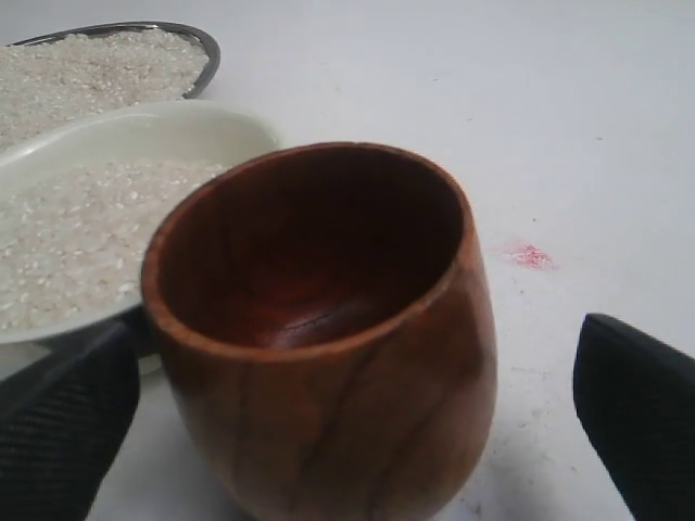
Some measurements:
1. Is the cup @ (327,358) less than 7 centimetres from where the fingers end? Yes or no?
yes
